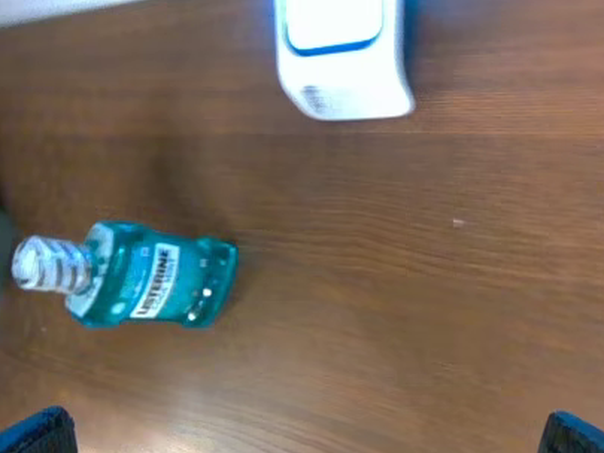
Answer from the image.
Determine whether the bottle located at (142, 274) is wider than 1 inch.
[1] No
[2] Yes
2
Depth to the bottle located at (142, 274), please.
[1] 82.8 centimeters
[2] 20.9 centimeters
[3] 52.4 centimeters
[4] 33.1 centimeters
4
